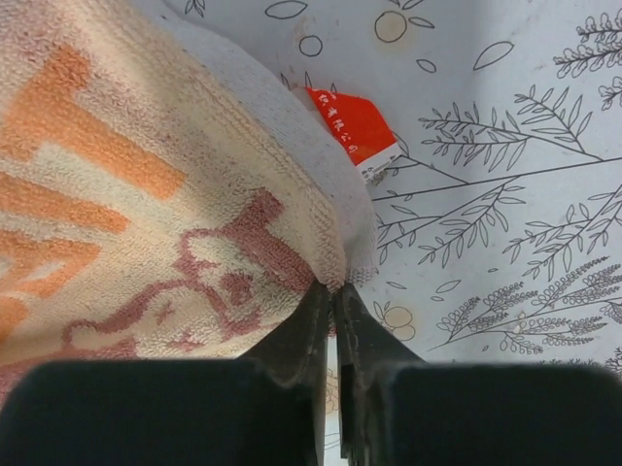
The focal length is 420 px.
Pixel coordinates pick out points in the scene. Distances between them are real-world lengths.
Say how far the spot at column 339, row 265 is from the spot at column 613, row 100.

93mm.

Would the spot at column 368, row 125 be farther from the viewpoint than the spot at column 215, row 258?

Nope.

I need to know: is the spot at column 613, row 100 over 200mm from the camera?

Nope.

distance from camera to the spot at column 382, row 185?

134mm.

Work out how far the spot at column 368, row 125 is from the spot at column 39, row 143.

100mm.

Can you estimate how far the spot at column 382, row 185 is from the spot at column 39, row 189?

111mm.

